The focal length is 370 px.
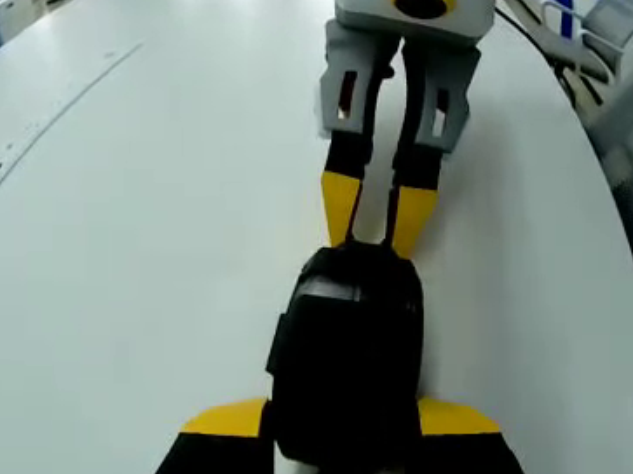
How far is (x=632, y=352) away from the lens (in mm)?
174

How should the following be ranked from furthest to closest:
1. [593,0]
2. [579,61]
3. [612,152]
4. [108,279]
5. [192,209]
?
[593,0]
[579,61]
[612,152]
[192,209]
[108,279]

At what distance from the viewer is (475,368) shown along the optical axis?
7.03 inches

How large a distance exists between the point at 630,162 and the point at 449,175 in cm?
24.0

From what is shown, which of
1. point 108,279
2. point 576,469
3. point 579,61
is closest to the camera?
point 576,469

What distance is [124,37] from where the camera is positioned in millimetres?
473

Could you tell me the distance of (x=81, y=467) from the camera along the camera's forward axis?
13.8cm

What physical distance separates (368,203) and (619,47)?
2103 millimetres

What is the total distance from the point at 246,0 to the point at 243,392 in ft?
2.06

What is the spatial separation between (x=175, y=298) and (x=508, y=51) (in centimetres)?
53.2

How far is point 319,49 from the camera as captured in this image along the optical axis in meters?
0.40

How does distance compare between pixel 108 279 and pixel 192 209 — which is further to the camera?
pixel 192 209

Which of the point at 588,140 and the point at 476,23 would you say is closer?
the point at 476,23

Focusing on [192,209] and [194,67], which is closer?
[192,209]

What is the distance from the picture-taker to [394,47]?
18.7cm

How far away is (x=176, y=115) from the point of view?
0.32 m

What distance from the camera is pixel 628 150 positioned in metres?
0.28

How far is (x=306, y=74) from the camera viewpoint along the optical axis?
36.0 centimetres

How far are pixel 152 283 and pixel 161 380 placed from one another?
0.203 feet

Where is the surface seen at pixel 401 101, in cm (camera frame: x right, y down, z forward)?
(8.0, -13.0, 32.9)

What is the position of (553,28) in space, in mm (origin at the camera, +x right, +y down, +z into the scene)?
(2041, -1853, 2361)

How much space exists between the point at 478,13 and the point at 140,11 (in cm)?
69.2

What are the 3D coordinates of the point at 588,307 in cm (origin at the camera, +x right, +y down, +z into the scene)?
(18.3, 4.9, 19.7)
